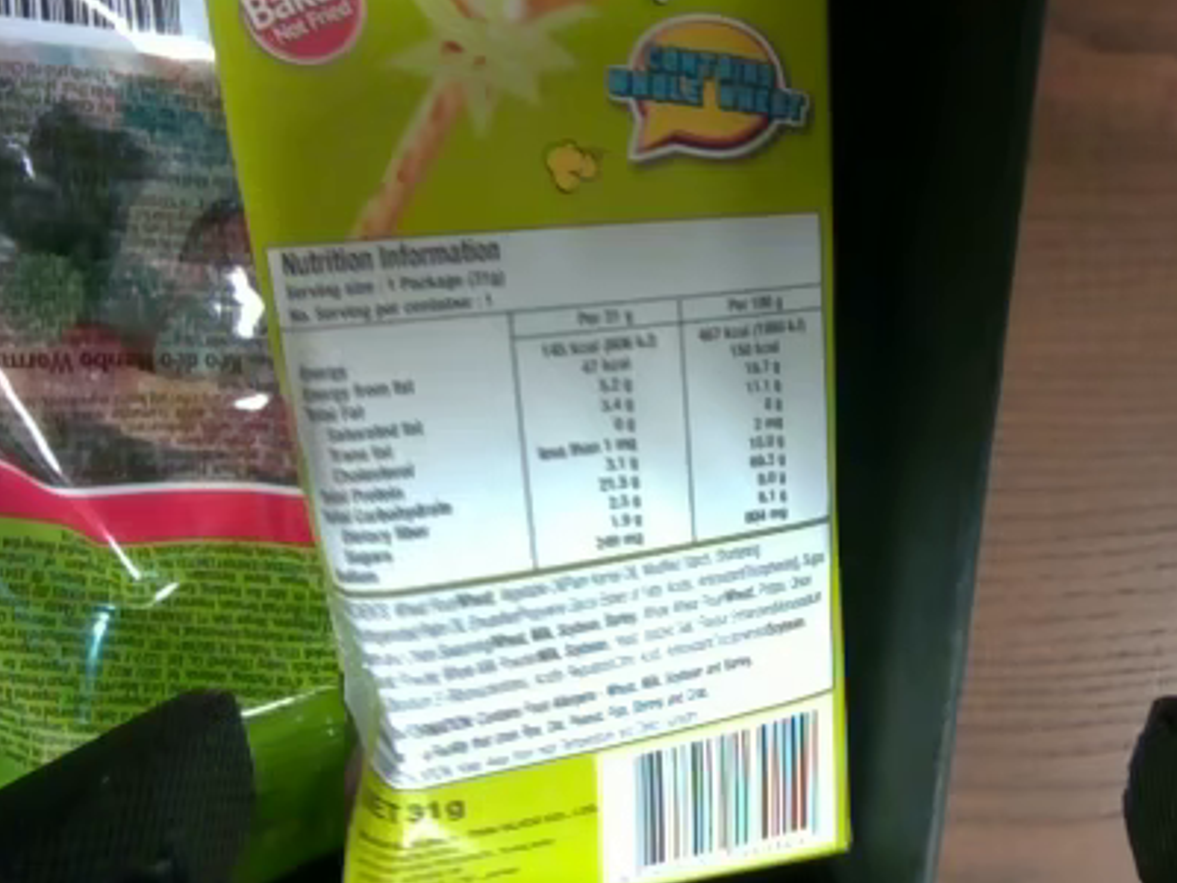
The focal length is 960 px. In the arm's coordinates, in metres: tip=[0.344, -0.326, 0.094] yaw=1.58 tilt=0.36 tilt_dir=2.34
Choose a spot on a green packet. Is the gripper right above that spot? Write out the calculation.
Green packet: at (528, 63)
Where the gripper would land: (599, 594)
Offset right in the picture: about -0.007 m
Offset up in the picture: about 0.070 m
Picture right, in the arm's axes = (cos(yaw), sin(yaw)) = (cos(1.58), sin(1.58)) = (-0.009, 1.000)
Picture up, in the arm's axes = (-sin(yaw), cos(yaw)) = (-1.000, -0.009)
Move = offset right * picture right + offset up * picture up = -0.007 * (-0.009, 1.000) + 0.070 * (-1.000, -0.009) = (-0.070, -0.008) m
New position = tip + move = (0.344, -0.326) + (-0.070, -0.008) = (0.274, -0.334) m
Distance to move = sqrt((-0.070)^2 + (-0.008)^2) = 0.070 m
Lined up (within 0.02 m)? 0.070 >= 0.02, so no
